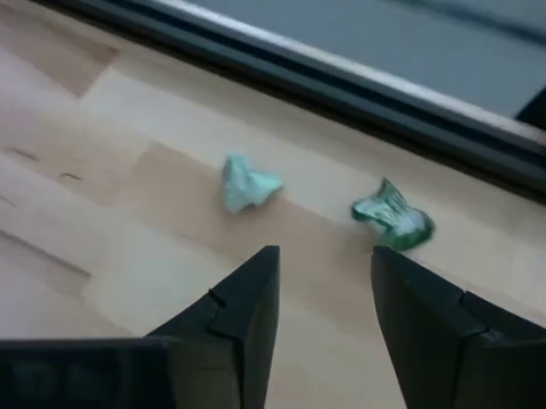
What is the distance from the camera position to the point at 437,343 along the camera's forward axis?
0.223 feet

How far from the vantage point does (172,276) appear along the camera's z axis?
0.592ft

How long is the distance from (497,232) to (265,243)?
114 mm

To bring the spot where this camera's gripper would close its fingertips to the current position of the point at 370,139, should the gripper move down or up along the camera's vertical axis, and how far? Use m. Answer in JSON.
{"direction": "up", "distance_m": 0.054}

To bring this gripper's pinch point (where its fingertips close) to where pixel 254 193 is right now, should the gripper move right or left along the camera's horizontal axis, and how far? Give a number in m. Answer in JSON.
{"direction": "left", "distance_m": 0.026}

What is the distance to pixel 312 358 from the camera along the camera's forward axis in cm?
16.2

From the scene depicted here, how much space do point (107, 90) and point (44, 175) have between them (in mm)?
61

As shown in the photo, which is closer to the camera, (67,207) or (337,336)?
(337,336)

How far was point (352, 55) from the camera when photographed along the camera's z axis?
224mm

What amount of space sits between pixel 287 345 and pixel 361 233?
6.3 centimetres

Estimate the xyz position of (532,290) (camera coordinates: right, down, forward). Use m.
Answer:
(0.121, 0.040, 0.164)

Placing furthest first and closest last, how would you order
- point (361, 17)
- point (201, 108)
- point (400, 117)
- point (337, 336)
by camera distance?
point (361, 17) > point (201, 108) > point (400, 117) > point (337, 336)

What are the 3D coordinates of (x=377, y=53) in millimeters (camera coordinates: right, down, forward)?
(64, -93, 224)

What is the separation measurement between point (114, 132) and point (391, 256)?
6.96 inches

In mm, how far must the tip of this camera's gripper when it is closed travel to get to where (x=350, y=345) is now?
72

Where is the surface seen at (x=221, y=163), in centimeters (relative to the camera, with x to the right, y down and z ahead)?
(-2.7, -2.2, 20.1)

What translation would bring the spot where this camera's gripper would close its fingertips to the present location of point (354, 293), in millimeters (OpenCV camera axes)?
(20, 23, 62)

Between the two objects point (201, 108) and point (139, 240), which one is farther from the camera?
point (201, 108)

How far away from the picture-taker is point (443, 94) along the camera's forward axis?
8.14 inches

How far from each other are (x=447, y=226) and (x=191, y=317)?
0.496ft

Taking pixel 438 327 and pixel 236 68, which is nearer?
pixel 438 327

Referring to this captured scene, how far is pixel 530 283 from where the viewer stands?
165 mm

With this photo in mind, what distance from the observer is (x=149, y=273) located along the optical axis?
18.2 cm

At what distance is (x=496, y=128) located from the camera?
18.0 centimetres

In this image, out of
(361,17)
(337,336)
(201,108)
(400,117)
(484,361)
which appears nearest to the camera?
(484,361)

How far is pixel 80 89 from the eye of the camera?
22.7 cm

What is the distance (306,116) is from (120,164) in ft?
0.35
